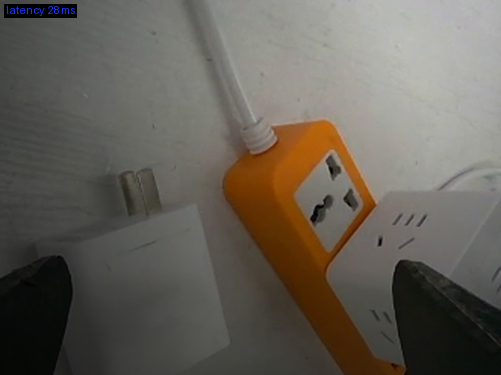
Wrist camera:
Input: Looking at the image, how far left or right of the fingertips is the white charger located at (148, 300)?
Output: Left: 2.9 centimeters
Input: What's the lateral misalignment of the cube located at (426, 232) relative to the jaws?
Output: Right: 7.5 centimeters
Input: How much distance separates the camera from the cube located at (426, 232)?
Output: Approx. 23.8 centimeters
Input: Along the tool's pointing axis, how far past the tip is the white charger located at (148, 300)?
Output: Approx. 2.0 centimeters
